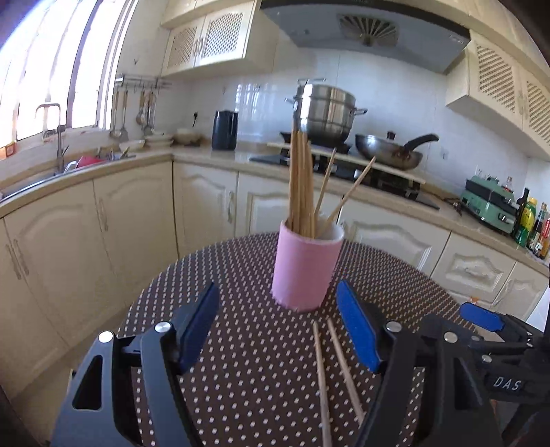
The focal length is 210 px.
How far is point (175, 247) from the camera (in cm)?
110.7
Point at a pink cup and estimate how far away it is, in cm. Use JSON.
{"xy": [304, 261], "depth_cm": 23.4}
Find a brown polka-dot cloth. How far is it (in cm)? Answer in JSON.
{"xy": [251, 390], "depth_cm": 16.2}
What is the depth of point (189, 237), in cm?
105.6
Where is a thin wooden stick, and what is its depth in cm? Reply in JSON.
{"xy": [350, 385], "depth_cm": 16.9}
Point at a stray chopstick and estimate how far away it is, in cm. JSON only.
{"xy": [329, 221], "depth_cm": 27.9}
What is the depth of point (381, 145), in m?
0.677
